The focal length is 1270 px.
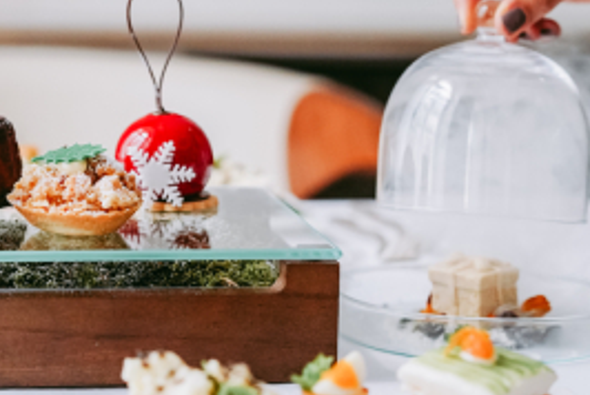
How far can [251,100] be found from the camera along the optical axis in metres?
1.98

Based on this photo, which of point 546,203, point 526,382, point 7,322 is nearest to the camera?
point 526,382

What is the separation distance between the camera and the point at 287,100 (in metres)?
1.97

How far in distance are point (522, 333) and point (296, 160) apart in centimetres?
116

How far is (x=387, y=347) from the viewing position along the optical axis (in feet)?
2.50

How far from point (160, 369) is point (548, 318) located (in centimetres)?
29

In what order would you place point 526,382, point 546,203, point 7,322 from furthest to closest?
point 546,203, point 7,322, point 526,382

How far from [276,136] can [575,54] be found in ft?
3.20

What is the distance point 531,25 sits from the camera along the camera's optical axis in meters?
0.92

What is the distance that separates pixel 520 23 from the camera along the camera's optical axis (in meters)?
0.90

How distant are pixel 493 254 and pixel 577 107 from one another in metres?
0.19

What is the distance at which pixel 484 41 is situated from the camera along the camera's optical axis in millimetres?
904

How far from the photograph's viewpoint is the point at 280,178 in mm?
1944

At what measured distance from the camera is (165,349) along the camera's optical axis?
707 millimetres

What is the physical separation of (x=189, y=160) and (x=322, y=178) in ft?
3.37

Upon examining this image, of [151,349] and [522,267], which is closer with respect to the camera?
[151,349]

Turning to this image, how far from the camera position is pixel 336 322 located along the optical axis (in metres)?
0.73

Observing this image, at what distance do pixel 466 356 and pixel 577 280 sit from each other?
29 centimetres

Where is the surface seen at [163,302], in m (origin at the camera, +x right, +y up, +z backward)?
(-0.07, -0.06, -0.70)

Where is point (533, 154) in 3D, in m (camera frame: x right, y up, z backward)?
(0.17, 0.03, -0.89)

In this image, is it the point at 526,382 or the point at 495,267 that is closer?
the point at 526,382

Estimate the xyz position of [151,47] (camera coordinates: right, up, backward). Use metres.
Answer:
(-0.29, 0.30, -2.55)
